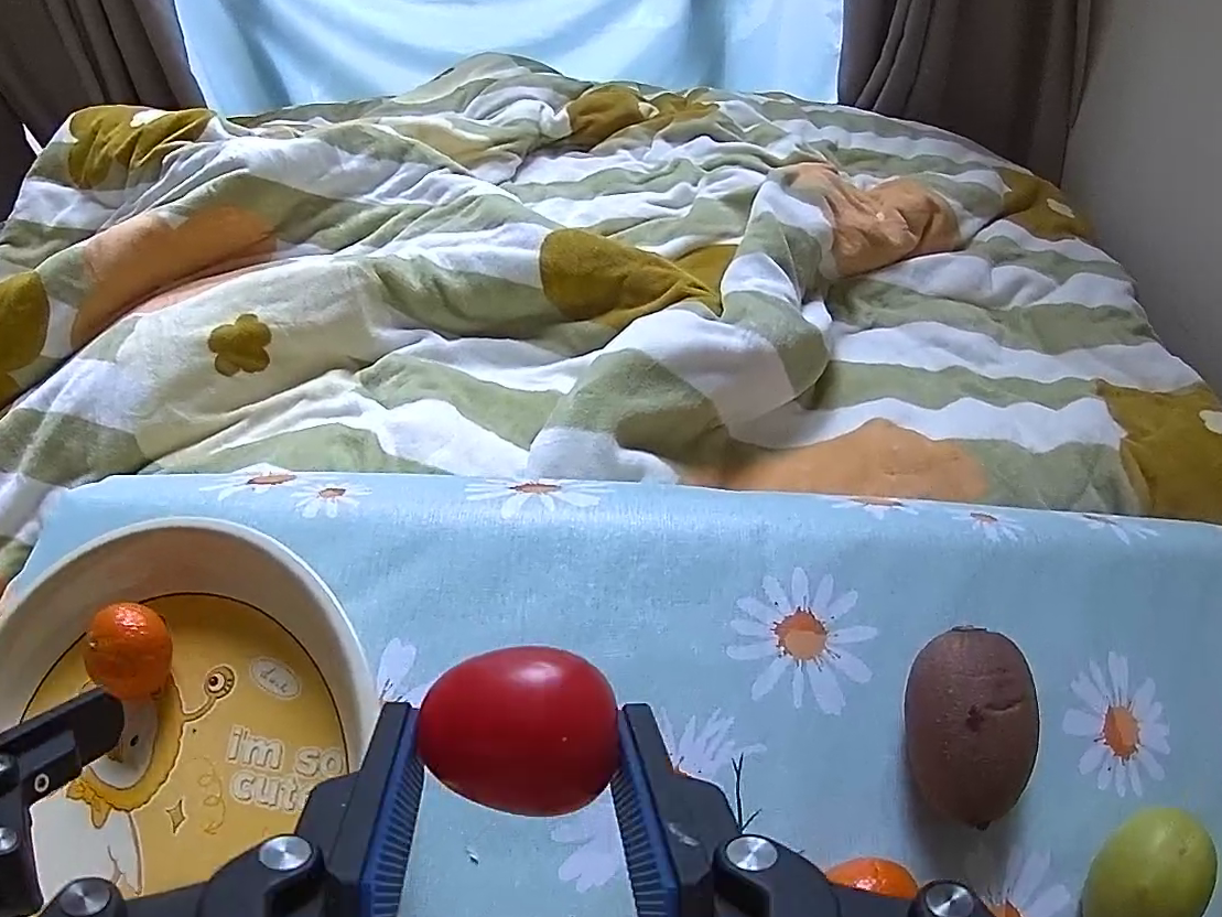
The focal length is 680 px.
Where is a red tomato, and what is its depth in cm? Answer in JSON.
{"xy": [518, 730], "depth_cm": 10.6}
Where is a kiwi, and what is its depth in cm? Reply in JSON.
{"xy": [973, 724], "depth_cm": 16.2}
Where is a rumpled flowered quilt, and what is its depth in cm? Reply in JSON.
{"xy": [455, 300], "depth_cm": 60.3}
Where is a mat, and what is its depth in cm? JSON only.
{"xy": [620, 553], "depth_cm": 25.0}
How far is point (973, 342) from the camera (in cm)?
53.9
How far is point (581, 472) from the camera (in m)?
0.42
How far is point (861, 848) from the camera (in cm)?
18.0
